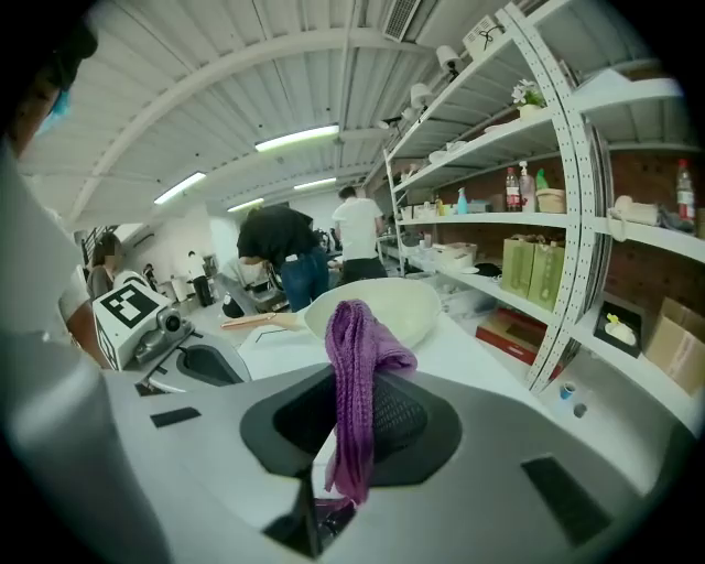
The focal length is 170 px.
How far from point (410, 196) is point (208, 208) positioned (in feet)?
17.014

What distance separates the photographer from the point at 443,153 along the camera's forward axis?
3.367ft

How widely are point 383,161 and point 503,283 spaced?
3877mm

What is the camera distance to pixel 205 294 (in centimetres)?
329.3

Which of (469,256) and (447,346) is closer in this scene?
(447,346)

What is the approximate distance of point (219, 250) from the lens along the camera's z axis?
3.991 metres

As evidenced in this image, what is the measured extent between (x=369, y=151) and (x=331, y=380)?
4809mm

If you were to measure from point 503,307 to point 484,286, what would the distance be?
470 mm

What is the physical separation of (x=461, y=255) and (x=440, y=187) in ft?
3.882

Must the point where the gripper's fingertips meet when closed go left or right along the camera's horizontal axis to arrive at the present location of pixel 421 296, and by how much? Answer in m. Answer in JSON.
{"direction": "right", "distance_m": 0.178}

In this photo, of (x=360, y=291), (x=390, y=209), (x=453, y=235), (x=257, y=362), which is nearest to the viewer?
(x=257, y=362)

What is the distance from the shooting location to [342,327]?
0.343 ft

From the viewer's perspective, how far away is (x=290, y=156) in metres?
3.030

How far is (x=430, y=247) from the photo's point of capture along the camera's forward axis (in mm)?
1788

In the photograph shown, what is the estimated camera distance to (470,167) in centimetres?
108.6

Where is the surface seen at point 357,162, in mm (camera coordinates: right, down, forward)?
(127, -3455, 4207)

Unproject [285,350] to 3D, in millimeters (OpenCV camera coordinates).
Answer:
(-174, 178, 398)

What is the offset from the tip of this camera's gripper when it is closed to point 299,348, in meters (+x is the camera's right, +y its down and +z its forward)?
(-0.132, 0.118, 0.295)

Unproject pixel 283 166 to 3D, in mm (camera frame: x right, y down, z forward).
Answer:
(-1689, -2812, 3419)

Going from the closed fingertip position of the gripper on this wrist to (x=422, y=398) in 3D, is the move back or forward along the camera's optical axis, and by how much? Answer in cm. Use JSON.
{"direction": "back", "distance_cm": 4.7}

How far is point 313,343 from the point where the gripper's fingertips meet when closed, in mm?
335

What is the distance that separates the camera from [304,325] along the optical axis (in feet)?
1.097

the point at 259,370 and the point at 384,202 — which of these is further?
the point at 384,202

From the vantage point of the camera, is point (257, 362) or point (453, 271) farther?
point (453, 271)

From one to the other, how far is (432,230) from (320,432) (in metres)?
2.570

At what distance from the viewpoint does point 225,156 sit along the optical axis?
2243 millimetres

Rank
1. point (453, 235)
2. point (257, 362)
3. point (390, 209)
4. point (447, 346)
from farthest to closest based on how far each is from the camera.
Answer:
1. point (390, 209)
2. point (453, 235)
3. point (257, 362)
4. point (447, 346)
